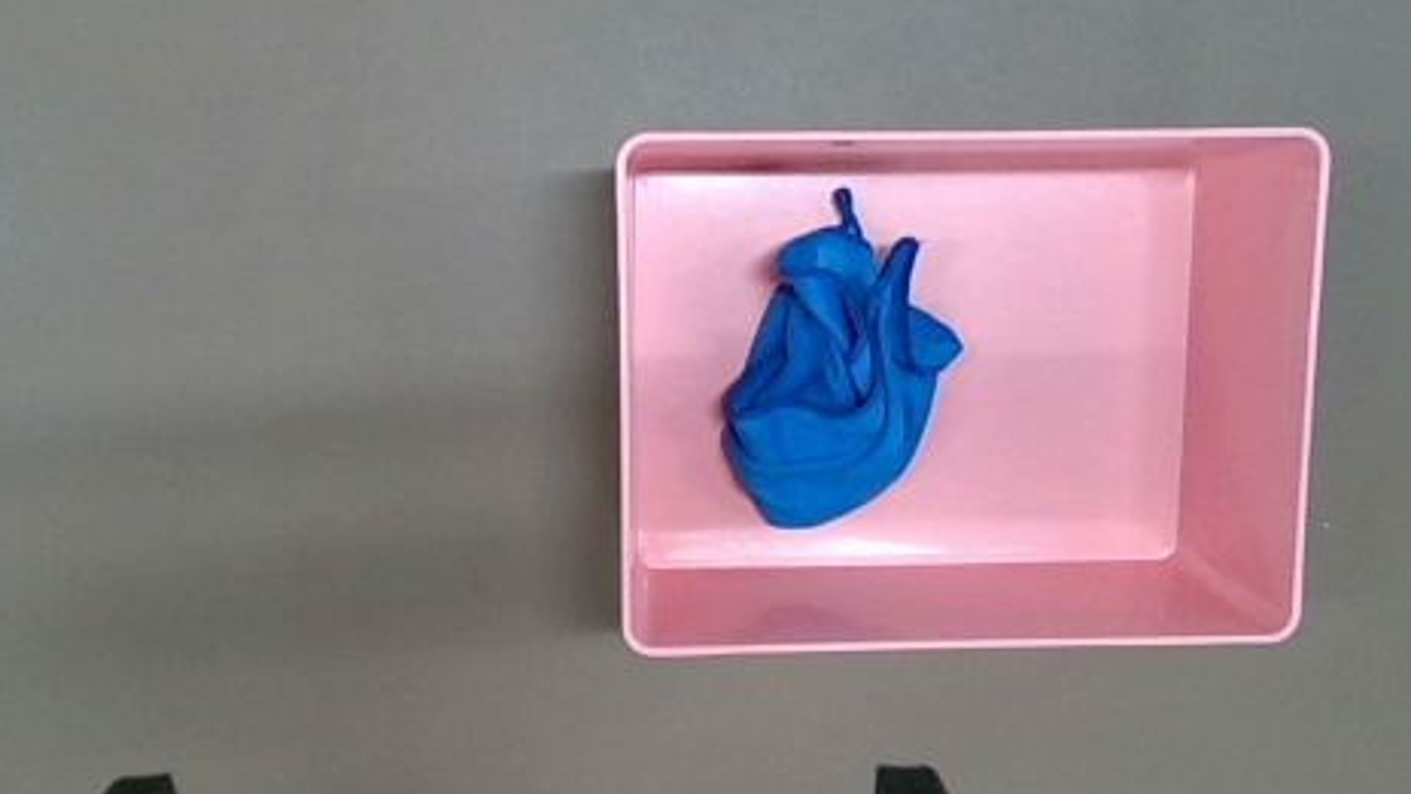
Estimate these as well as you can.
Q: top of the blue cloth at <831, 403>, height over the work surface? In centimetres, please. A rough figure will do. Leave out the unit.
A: 4
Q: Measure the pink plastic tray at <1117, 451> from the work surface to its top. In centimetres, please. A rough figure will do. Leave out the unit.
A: 7
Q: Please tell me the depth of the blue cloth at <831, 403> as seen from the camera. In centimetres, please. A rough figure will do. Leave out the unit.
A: 60
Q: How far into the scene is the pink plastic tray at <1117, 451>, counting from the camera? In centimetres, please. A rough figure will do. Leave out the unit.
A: 64
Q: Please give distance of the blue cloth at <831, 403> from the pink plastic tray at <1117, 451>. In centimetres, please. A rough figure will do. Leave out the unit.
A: 17
